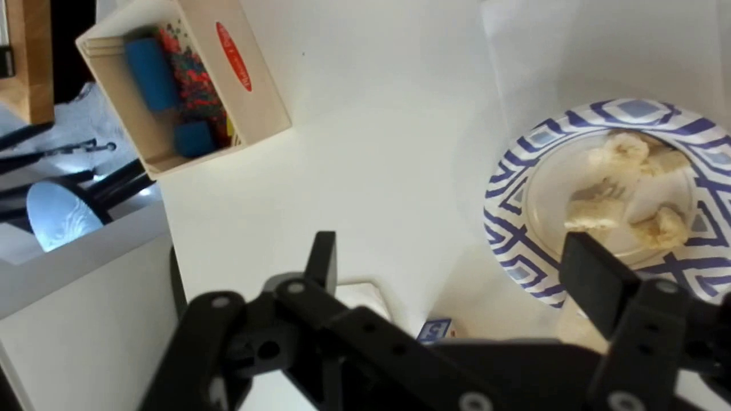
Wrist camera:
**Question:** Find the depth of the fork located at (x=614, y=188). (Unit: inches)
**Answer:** 11.0

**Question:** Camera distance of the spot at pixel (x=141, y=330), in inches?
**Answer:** 40.2

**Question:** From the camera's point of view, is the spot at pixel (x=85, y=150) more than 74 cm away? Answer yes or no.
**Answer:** Yes

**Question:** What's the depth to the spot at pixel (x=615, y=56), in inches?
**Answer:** 9.9

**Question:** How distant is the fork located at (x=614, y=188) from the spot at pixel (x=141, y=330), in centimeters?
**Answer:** 107.9

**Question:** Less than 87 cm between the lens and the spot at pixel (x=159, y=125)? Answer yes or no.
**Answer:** Yes

